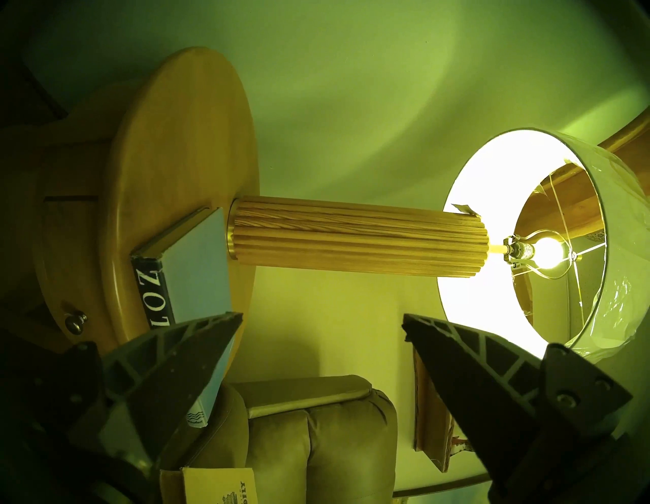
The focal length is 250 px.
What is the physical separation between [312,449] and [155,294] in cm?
67.7

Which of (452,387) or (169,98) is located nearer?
(452,387)

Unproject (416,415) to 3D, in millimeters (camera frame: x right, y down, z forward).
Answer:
(460, 813, 1120)

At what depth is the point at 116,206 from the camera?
0.471 ft

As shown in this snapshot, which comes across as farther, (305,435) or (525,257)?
(305,435)

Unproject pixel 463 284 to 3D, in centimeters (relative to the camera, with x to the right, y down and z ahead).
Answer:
(37.5, 9.0, 63.3)

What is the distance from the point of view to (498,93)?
18.71 inches

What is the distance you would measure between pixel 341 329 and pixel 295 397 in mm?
531

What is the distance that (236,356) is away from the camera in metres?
1.106

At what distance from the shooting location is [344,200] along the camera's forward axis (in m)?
1.144

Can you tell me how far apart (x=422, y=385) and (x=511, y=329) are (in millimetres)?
736

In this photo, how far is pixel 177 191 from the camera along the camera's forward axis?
0.221 meters

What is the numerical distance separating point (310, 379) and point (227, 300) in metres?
0.633

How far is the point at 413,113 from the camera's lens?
579 mm

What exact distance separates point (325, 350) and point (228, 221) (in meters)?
0.960

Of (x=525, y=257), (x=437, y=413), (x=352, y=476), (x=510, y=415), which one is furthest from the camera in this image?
(x=437, y=413)

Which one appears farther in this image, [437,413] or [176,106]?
[437,413]

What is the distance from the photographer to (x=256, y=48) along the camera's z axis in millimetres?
421

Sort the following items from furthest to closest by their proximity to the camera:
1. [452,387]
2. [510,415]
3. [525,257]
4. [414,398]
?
[414,398], [525,257], [452,387], [510,415]

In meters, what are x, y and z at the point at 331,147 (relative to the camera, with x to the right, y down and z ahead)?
(0.028, -0.314, 0.743)

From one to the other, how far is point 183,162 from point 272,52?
364 mm

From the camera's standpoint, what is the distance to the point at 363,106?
56.7 cm

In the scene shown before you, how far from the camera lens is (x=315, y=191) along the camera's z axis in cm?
105.4
